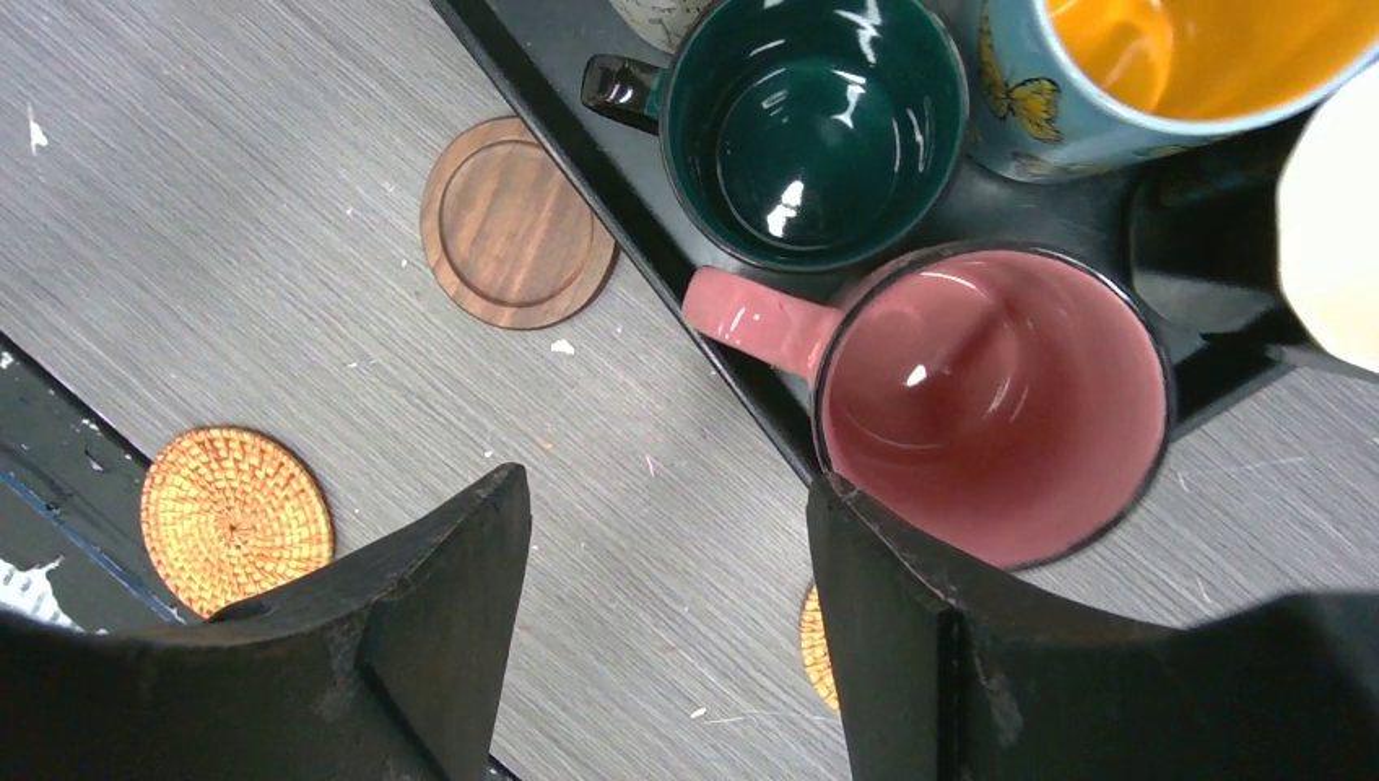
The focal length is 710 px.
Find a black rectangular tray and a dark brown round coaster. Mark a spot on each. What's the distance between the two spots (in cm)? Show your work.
Black rectangular tray: pixel (543, 49), depth ≈ 29.2 cm
Dark brown round coaster: pixel (511, 220), depth ≈ 30.3 cm
Offset across the image ≈ 7.0 cm
Depth offset = 30.3 − 29.2 = 1.1 cm
Total distance = √(offset across the image² + depth offset²) = √(7.0² + 1.1²) = 7.1 cm
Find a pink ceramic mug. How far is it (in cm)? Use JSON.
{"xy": [994, 409], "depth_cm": 27.9}
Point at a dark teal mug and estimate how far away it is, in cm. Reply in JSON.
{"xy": [815, 122], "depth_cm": 27.5}
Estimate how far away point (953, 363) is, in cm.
28.2
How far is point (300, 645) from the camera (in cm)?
6.1
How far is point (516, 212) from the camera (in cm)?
30.3
